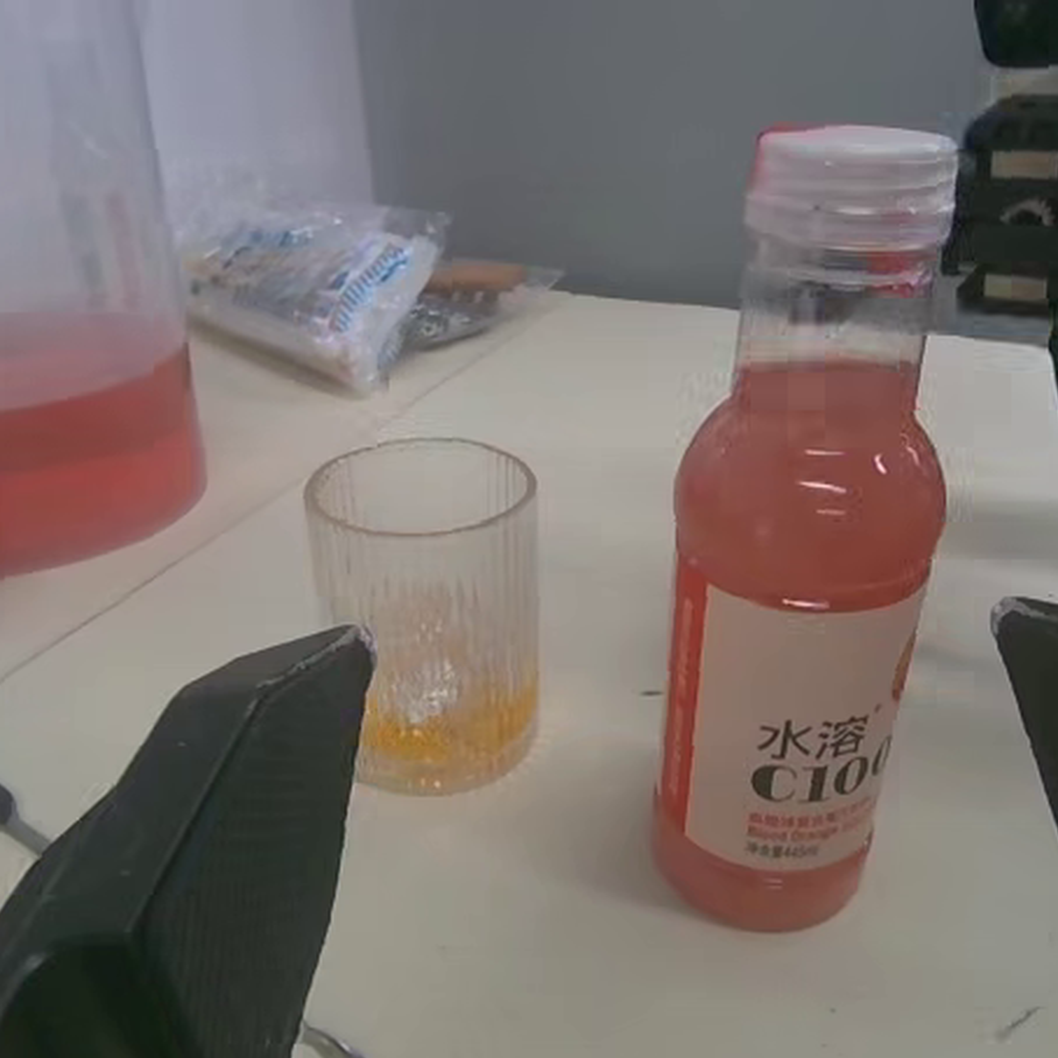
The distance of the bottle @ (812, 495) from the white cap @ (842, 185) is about 6.2 cm.
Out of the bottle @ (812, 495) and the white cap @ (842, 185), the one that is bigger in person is the bottle.
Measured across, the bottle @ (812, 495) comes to 5.8 cm.
